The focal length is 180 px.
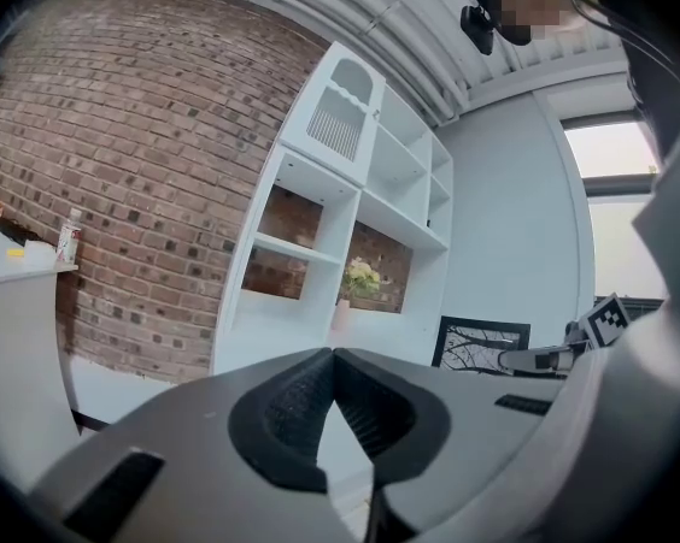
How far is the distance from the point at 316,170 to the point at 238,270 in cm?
34.4

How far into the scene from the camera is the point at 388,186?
0.959 meters

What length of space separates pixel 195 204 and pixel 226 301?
43.7 cm

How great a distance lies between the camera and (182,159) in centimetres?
45.7

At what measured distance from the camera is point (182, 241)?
51.1 centimetres

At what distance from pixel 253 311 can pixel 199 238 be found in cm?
33.1

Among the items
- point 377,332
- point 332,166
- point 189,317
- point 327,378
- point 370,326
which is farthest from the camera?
point 370,326

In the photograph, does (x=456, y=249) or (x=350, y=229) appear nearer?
(x=350, y=229)

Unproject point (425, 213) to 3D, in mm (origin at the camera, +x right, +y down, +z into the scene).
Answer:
(400, -265, 781)

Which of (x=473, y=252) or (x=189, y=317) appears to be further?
(x=473, y=252)

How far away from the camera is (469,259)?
1141 millimetres

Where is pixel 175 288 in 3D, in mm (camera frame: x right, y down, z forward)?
(-584, 73, 510)

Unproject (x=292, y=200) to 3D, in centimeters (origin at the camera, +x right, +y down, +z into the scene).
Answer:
(-20.5, -30.6, 72.8)

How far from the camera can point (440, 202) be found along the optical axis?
1000 millimetres

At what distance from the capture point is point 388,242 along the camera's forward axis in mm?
1108

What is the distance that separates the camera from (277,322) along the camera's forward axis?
56.0 cm

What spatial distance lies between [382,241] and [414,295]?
379 mm

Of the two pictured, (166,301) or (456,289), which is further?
(456,289)

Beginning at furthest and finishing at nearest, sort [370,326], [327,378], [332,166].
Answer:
[370,326] → [332,166] → [327,378]

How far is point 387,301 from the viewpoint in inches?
45.26

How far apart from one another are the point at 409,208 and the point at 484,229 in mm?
717

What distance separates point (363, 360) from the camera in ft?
0.304

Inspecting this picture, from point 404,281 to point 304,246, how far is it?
2.555 ft
